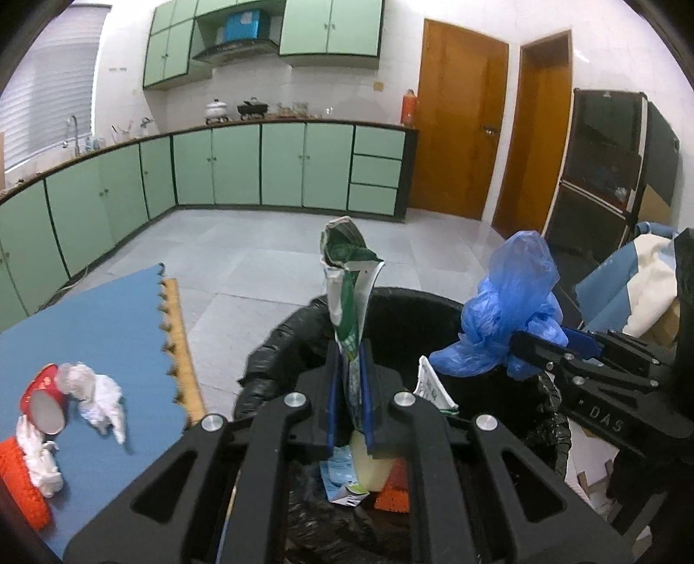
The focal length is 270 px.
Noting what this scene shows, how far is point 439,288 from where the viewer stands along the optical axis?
1.360 metres

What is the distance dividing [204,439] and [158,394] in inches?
8.09

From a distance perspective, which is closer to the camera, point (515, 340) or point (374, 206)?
point (515, 340)

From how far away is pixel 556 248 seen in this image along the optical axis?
3.434 feet

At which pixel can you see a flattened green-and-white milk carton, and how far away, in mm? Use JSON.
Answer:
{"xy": [347, 282], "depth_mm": 111}

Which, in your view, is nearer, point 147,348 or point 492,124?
point 147,348

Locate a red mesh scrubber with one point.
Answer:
[22, 481]

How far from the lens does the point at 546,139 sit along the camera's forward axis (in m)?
1.527

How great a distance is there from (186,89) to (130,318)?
311.9 cm

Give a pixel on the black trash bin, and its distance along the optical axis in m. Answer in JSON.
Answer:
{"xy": [416, 313], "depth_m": 0.339}

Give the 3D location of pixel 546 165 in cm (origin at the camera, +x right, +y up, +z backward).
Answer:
(164.1, 98.3, -159.7)

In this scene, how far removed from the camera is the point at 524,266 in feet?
0.422

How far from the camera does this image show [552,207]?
105.0 cm

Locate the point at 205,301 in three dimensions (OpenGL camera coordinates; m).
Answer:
(-0.663, -0.079, -1.103)

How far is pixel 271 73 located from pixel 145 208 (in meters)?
1.705

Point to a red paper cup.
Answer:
[43, 403]

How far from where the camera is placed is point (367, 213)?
209.3cm

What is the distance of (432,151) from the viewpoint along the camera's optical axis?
2241mm

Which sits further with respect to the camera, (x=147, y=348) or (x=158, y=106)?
(x=158, y=106)

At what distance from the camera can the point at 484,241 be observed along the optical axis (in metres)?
2.050

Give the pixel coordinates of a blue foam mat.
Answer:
(96, 330)

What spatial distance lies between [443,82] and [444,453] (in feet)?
9.096
